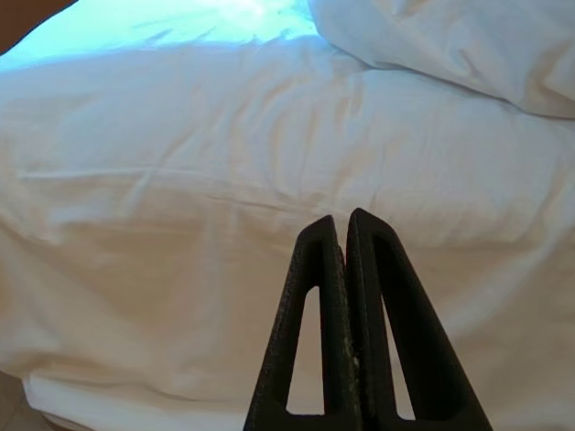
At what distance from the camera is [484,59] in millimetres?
440

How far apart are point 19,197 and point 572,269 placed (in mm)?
403

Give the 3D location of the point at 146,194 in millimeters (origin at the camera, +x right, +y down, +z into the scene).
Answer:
(-103, -15, 439)

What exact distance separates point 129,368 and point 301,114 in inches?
10.29

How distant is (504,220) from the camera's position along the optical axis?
0.391 metres

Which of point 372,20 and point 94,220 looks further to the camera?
point 372,20

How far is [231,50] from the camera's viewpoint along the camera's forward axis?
1.771ft

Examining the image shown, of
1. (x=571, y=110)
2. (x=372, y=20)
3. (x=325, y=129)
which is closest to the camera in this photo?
(x=571, y=110)

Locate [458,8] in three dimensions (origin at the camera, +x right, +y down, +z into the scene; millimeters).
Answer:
(130, -157, 468)

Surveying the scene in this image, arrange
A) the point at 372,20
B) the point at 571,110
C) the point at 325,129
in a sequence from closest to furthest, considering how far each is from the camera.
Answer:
1. the point at 571,110
2. the point at 325,129
3. the point at 372,20

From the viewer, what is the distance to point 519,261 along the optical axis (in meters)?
0.395

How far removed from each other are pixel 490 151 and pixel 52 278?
34.9cm

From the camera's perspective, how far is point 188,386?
0.517 metres

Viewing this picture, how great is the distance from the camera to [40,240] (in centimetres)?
46.7

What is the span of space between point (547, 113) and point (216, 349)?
30.5cm

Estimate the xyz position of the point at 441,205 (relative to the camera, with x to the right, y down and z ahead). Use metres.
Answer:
(0.102, -0.006, 0.399)

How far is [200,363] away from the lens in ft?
1.643

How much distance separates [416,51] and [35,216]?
0.318 metres

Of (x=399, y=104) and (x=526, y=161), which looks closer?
(x=526, y=161)

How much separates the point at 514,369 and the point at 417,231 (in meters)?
0.133

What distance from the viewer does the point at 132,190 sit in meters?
0.442

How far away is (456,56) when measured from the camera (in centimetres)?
45.5

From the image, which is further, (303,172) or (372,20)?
(372,20)
